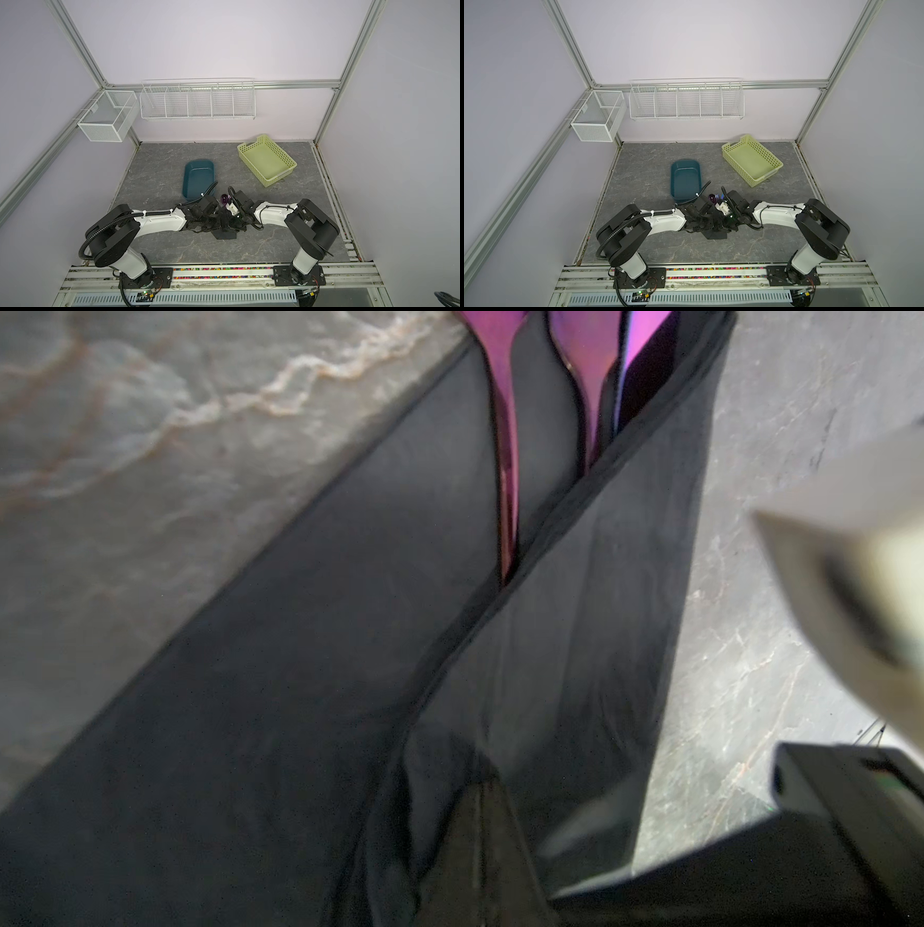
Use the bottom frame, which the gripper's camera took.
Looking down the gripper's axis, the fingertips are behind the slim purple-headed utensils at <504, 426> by 2 cm.
